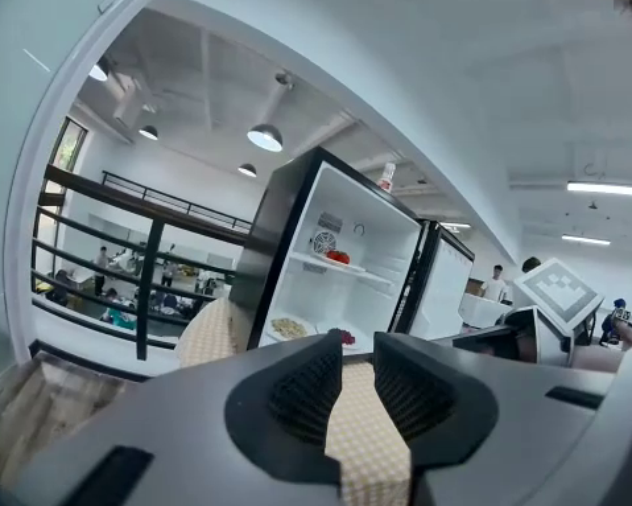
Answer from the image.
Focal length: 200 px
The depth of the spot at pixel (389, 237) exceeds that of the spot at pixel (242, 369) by 57.2 cm.
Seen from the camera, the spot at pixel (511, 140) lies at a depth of 195.1 cm.
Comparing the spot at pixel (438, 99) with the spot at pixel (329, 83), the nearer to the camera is the spot at pixel (329, 83).
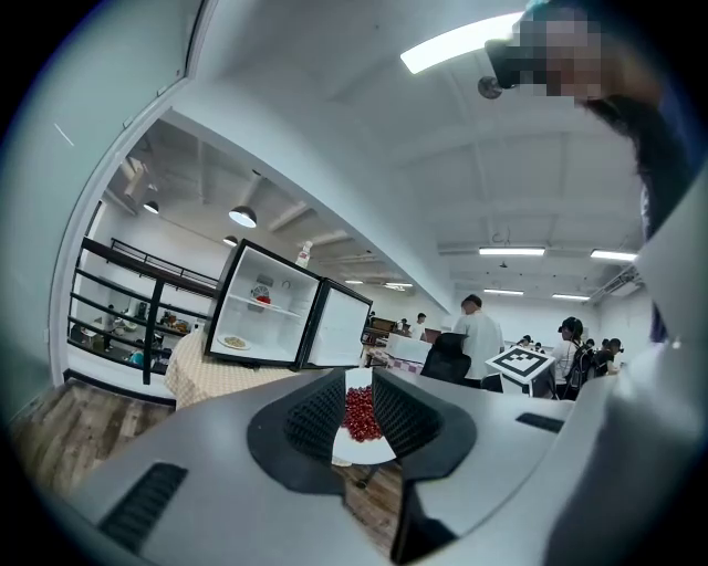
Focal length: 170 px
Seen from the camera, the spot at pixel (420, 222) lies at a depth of 349.2 cm.
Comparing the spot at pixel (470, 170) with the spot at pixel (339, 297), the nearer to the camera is the spot at pixel (339, 297).
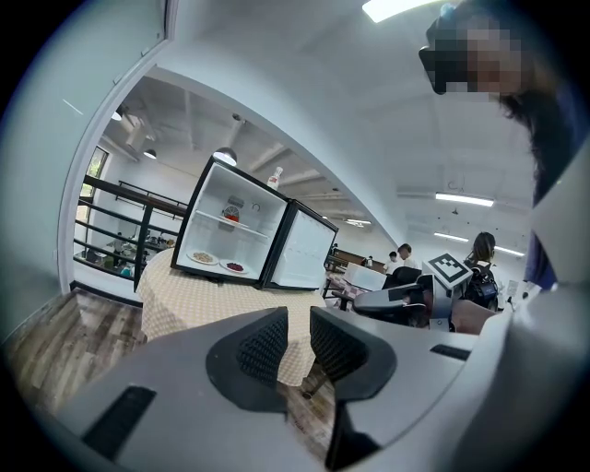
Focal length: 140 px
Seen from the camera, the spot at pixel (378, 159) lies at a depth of 267.3 cm.
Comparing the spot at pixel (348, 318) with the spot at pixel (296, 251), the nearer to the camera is the spot at pixel (348, 318).
